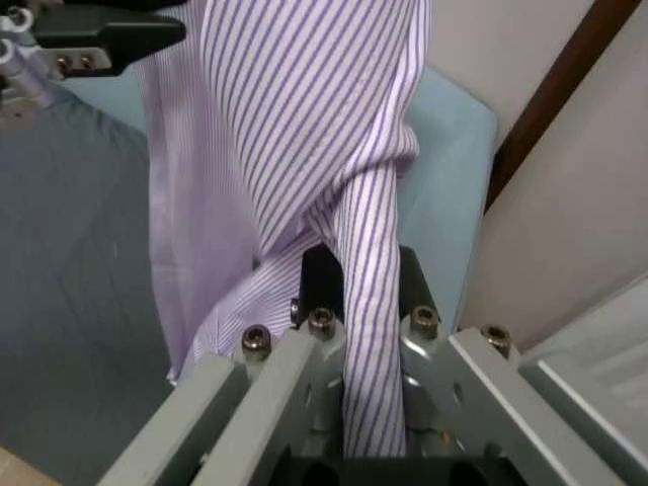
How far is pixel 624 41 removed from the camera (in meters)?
0.538

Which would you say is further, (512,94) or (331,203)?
(512,94)

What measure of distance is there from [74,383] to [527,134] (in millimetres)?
836

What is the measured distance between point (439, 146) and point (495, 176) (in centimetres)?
14.2

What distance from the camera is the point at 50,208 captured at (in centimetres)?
61.8

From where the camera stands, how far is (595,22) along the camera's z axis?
498mm

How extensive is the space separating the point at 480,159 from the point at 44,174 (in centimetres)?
85.6

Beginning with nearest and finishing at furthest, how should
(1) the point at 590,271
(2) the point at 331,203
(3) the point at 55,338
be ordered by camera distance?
(2) the point at 331,203, (3) the point at 55,338, (1) the point at 590,271

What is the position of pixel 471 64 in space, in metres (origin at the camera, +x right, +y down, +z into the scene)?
(0.293, -0.264, 0.638)

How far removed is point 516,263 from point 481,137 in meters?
0.358

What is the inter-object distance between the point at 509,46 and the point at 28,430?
89.7 cm

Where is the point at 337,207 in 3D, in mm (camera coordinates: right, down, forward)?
(6, -10, 116)

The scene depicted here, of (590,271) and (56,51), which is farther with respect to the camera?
(590,271)

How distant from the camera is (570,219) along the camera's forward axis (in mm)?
749

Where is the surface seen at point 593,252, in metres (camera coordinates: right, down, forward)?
(0.647, 0.013, 0.772)

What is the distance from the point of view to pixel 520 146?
2.076 feet

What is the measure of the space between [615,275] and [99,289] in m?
1.125

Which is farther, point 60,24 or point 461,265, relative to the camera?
point 461,265

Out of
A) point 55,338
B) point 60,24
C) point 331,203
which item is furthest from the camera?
point 55,338

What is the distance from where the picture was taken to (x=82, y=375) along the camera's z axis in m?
0.506

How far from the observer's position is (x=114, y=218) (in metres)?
0.644

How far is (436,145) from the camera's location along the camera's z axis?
66.8cm

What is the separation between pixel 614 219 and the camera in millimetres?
712
